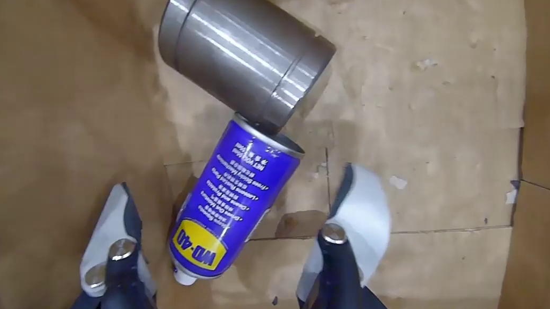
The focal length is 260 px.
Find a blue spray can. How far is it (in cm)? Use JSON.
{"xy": [249, 167], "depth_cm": 12.0}
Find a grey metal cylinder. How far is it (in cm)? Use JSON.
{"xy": [223, 36], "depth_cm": 10.2}
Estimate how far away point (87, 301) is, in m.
0.080
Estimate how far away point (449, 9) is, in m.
0.123
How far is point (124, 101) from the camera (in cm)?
14.4
